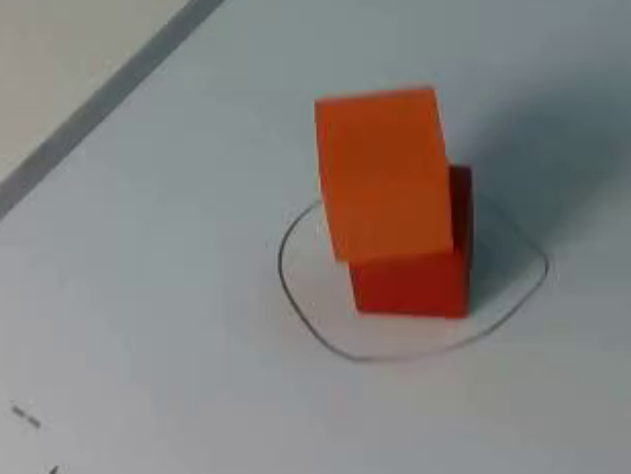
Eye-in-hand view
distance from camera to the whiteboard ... 54.5 cm
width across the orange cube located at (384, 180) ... 4.9 cm
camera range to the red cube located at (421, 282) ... 53.3 cm
